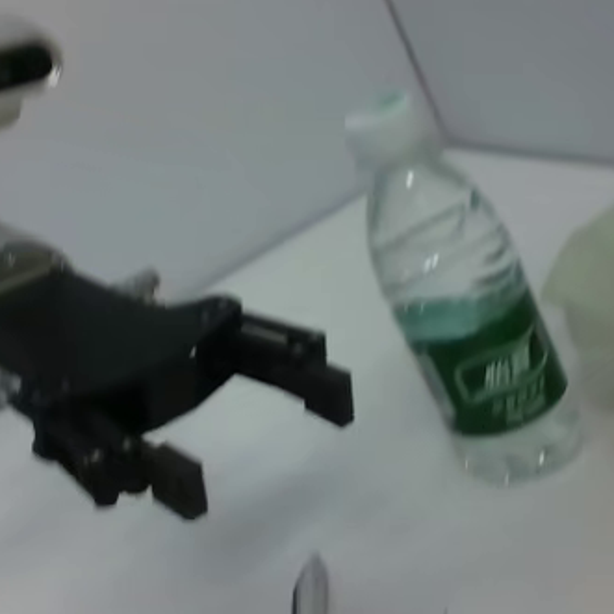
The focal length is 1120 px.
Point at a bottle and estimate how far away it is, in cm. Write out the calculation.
Location: (442, 251)
Endpoints: (373, 107), (543, 472)
Size in the image = sqrt((543 - 373)**2 + (472 - 107)**2) = 403 px
Actual size ~ 17.8 cm
Depth = focal length * actual size / size in the image = 1120 * 17.8 / 403 = 49.5 cm
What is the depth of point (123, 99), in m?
0.87
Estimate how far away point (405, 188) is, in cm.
46.0
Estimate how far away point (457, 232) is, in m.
0.46
